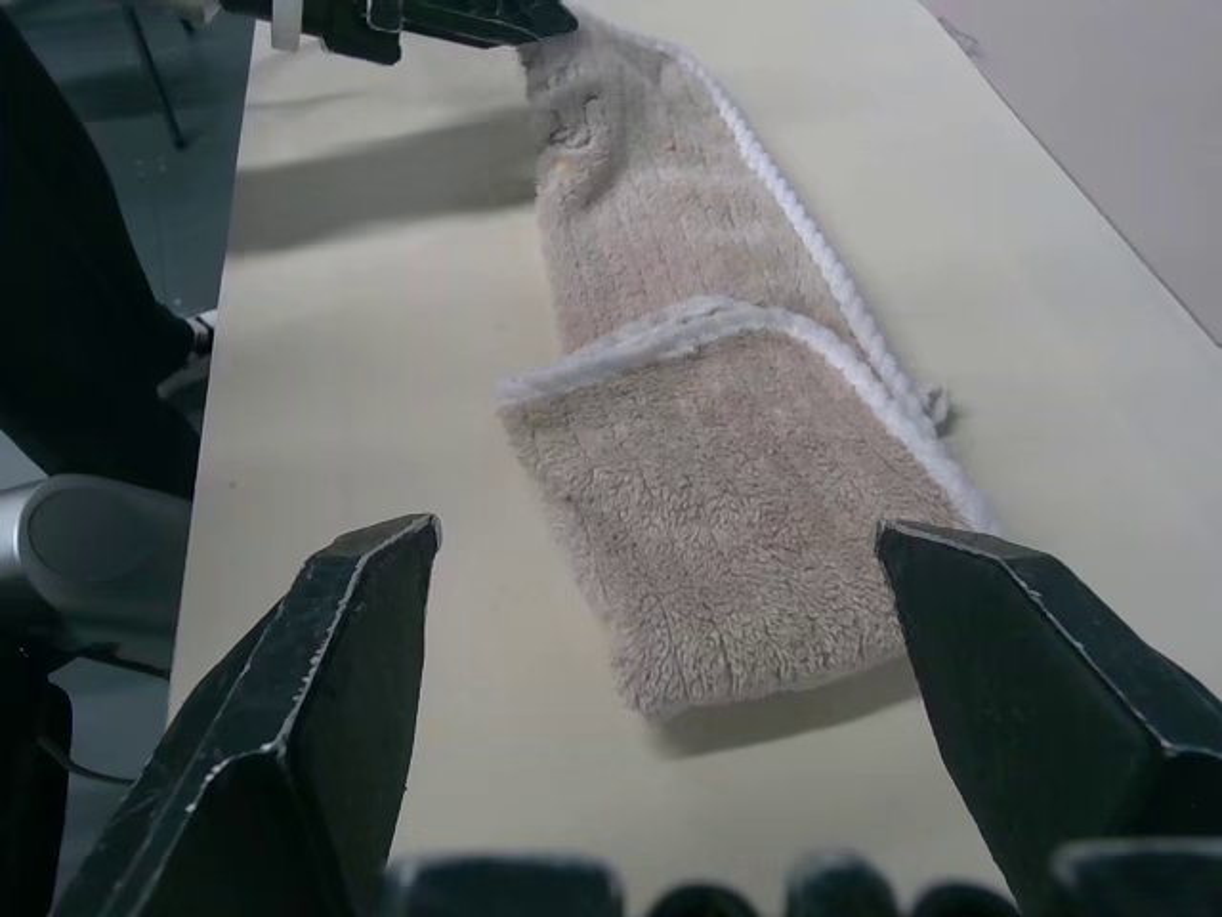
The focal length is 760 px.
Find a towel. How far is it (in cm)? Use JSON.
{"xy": [718, 440], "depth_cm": 25.2}
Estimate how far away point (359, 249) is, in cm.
32.0
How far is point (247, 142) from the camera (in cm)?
36.2
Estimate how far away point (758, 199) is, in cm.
32.6
